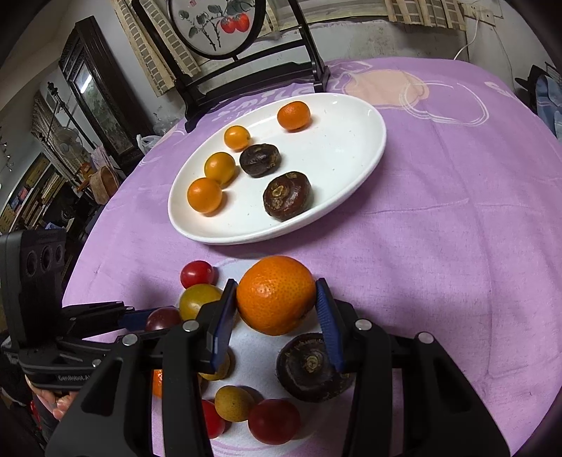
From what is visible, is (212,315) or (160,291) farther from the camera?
(160,291)

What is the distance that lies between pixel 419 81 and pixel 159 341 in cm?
45.5

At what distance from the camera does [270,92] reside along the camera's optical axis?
16.25 inches

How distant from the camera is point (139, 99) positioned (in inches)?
45.29

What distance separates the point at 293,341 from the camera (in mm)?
113

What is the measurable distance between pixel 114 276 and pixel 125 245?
5.3 cm

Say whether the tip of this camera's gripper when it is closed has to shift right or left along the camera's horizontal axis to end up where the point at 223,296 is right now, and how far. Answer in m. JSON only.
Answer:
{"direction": "left", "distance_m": 0.028}

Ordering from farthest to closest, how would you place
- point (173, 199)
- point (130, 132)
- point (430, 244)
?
1. point (130, 132)
2. point (173, 199)
3. point (430, 244)

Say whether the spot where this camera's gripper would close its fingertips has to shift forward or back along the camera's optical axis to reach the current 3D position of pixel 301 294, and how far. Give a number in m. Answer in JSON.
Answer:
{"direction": "back", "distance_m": 0.028}

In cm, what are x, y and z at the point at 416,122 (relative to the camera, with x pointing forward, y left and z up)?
(20.3, -17.0, 13.2)

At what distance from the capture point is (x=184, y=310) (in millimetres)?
137

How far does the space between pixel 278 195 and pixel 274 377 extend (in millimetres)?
134

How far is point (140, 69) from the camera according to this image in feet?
3.05

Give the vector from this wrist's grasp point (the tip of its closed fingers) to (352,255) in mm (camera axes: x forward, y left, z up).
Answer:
(20, -52, 18)

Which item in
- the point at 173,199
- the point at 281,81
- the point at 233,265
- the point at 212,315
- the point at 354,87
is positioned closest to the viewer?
the point at 212,315

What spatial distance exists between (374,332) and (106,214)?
51.6 centimetres

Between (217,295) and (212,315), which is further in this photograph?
(217,295)

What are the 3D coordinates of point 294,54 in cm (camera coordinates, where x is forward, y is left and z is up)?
(78.4, -7.9, 83.9)

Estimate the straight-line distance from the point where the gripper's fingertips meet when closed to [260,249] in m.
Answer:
0.06

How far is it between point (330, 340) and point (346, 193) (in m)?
0.09

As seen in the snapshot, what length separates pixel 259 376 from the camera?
12.1 cm

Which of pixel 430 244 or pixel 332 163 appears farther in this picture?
pixel 332 163

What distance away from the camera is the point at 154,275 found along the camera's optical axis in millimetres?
213

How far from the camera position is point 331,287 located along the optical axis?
0.14 metres

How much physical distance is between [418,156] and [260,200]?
0.551 feet

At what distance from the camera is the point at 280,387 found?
112mm

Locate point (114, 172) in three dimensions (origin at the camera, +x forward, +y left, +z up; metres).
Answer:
(1.397, 1.388, 0.481)
